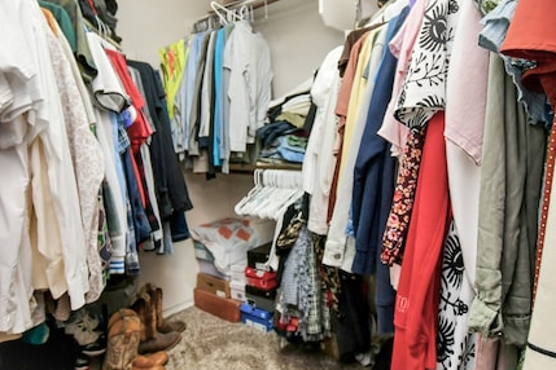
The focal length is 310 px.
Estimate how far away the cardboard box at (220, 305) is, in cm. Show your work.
Opposite edges: (193, 297), (241, 314)
Real size ≈ 29.2 cm
Apparent size = √((241 − 193)² + (314 − 297)²) = 51 px
Depth = focal length × real size / apparent size = 310 × 29.2 / 51 = 177.5 cm
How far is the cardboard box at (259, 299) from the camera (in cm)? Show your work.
Opposite edges: (245, 296), (275, 301)
Real size ≈ 15.9 cm
Apparent size = √((275 − 245)² + (301 − 296)²) = 30 px
Depth = focal length × real size / apparent size = 310 × 15.9 / 30 = 164.3 cm
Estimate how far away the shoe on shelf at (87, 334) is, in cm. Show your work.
Opposite edges: (87, 305), (87, 356)
Real size ≈ 19.2 cm
Apparent size = 356 − 305 = 51 px
Depth = focal length × real size / apparent size = 310 × 19.2 / 51 = 116.7 cm
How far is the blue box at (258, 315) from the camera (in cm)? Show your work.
Opposite edges: (240, 311), (273, 324)
Real size ≈ 18.8 cm
Apparent size = √((273 − 240)² + (324 − 311)²) = 35 px
Depth = focal length × real size / apparent size = 310 × 18.8 / 35 = 166.5 cm
